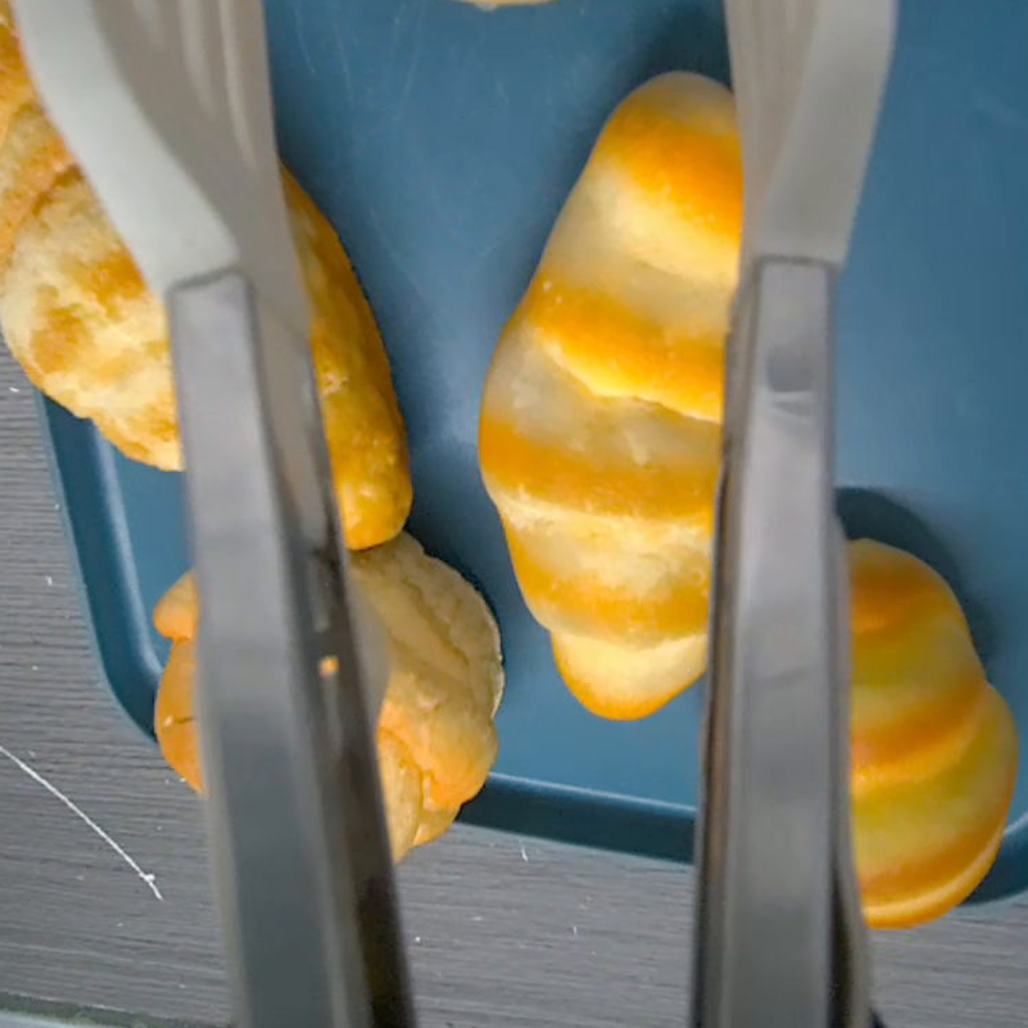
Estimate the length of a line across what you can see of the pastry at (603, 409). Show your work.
Actual size ≈ 12.0 cm
Edges: (580, 697), (629, 96)
Size in the image = √((629 − 580)² + (697 − 96)²) = 603 px
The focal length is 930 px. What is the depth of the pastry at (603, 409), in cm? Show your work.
Depth = focal length × actual size / size in the image = 930 × 12.0 / 603 = 18.5 cm
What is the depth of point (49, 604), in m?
0.28
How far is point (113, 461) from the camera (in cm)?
24.9
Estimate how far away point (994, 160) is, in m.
0.18
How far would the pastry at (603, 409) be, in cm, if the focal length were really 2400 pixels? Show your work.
Depth = focal length × actual size / size in the image = 2400 × 12.0 / 603 = 47.8 cm
